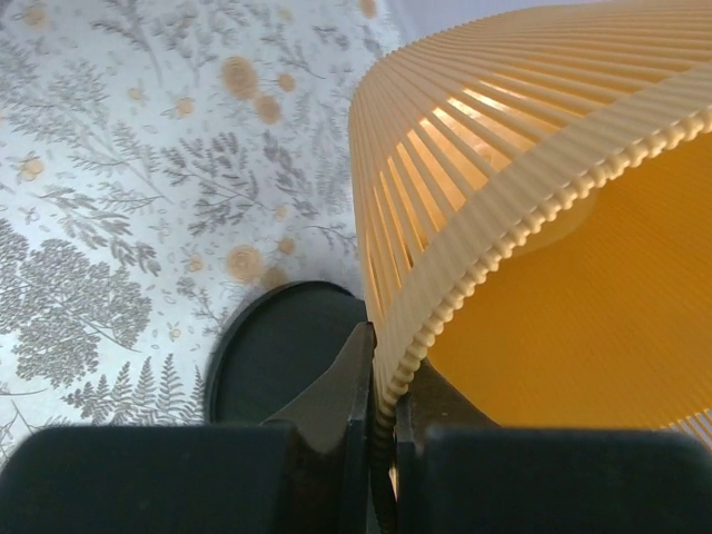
Measure the straight-line distance from the surface at 267,376 to the surface at 43,139. No need to be exact.
Answer:
roughly 26 cm
Which of these two is further from the camera: the surface at 569,329, the surface at 267,376?
Answer:
Probably the surface at 267,376.
which of the black bin @ 276,350 and the surface at 518,211 does the camera see from farther away
Answer:
The black bin @ 276,350 is deeper.
Based on this photo, what's the distance between the surface at 280,56 and the black bin @ 276,350? No need to be exact.
Answer:
approx 30 cm
Any idea how far the surface at 518,211 is from the surface at 155,352? No need to be exact.
Answer:
Around 43 cm.
